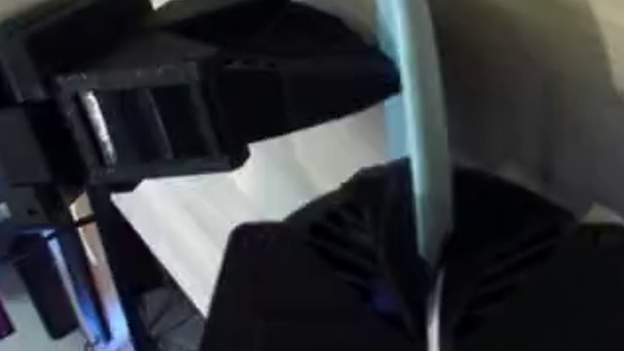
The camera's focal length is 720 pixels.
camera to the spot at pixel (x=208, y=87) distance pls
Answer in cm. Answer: 22.2 cm
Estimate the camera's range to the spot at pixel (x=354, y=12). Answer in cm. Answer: 26.8 cm
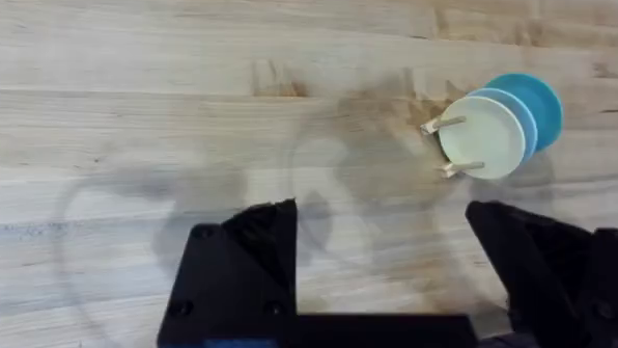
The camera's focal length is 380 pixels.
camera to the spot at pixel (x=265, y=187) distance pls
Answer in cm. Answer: 46.9 cm
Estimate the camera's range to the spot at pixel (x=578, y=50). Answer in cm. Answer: 66.4 cm
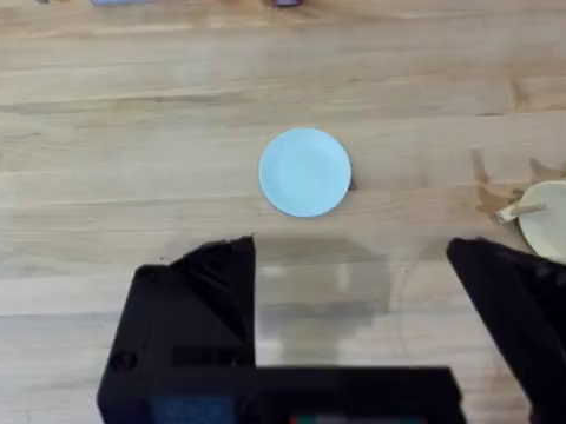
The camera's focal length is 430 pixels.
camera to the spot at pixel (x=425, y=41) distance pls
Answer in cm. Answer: 57.9 cm
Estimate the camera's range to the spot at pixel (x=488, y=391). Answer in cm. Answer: 52.9 cm
